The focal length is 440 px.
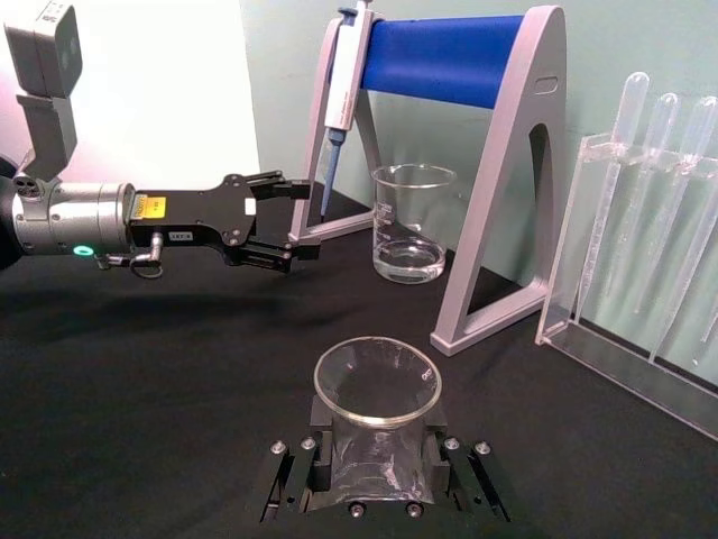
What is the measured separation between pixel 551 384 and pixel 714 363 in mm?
131

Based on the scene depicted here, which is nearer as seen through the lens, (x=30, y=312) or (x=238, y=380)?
(x=238, y=380)

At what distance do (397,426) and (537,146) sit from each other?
30.8 cm

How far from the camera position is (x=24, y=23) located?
0.227 meters

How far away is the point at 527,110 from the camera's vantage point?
32.5cm

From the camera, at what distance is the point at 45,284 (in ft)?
1.653

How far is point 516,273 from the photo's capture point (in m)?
0.501

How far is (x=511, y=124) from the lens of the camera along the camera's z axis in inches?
12.76

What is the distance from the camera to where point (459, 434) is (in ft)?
1.031

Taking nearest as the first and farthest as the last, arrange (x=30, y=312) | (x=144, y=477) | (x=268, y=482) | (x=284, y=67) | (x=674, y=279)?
(x=268, y=482) → (x=144, y=477) → (x=674, y=279) → (x=30, y=312) → (x=284, y=67)

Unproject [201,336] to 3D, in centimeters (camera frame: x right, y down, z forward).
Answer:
(-14.6, 6.3, 41.5)

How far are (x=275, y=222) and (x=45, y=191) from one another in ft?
1.216

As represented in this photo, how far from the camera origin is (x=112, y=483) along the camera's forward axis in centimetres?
28.0

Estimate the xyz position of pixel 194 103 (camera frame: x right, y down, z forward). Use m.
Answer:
(-0.338, -0.347, 0.920)

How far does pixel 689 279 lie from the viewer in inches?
13.35

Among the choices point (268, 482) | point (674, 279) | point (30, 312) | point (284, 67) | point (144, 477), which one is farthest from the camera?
point (284, 67)

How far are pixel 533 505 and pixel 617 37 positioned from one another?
1.161ft

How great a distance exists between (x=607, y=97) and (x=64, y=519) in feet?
1.632

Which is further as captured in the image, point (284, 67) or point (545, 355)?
point (284, 67)

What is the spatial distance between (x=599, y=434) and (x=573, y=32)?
1.077ft

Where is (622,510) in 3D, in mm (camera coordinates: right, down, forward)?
(159, 144, 262)

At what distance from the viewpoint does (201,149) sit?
970 mm
